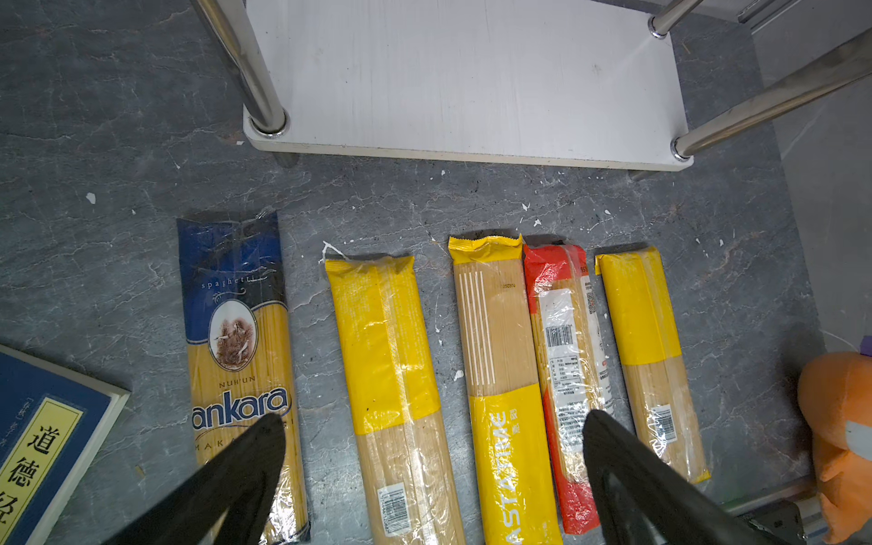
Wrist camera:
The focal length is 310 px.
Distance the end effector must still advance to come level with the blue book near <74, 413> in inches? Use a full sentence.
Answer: The remaining forward travel before the fingers are even with the blue book near <74, 413> is 4.0 inches.
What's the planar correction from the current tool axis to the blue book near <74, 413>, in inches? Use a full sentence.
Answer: The sideways and vertical offset from the gripper's axis to the blue book near <74, 413> is 10.9 inches left and 4.6 inches down.
